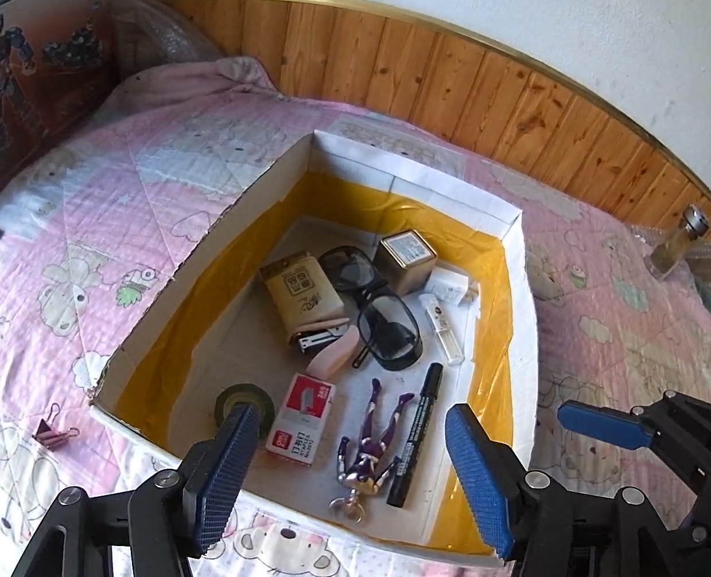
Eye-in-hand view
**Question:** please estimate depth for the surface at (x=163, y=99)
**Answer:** approximately 21 in

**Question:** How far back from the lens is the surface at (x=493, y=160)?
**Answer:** approximately 26 in

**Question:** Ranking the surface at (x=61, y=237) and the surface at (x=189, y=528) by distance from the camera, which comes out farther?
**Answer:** the surface at (x=61, y=237)

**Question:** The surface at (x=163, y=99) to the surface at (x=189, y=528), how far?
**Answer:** approximately 28 in

